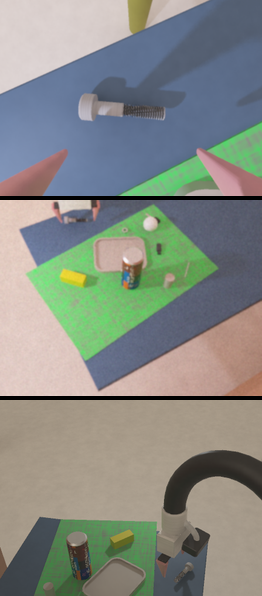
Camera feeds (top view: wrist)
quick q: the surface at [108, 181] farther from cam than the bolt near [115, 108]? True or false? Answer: True.
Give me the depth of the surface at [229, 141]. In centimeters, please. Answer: 14.0
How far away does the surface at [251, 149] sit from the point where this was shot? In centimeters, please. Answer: 14.1
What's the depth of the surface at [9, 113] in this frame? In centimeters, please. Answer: 13.9
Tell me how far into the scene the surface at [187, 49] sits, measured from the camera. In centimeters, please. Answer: 12.9
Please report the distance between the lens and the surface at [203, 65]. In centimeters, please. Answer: 13.1
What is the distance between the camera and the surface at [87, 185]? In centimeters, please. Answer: 15.1
